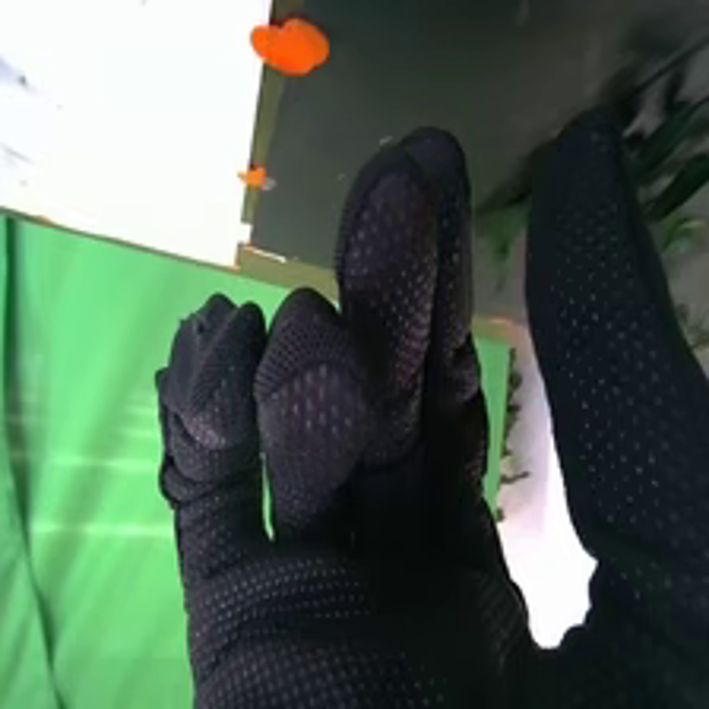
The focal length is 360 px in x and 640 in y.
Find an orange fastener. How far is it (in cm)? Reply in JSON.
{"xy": [292, 45], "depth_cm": 9.9}
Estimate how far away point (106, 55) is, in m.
0.119
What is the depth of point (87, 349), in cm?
100.9
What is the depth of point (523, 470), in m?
2.091
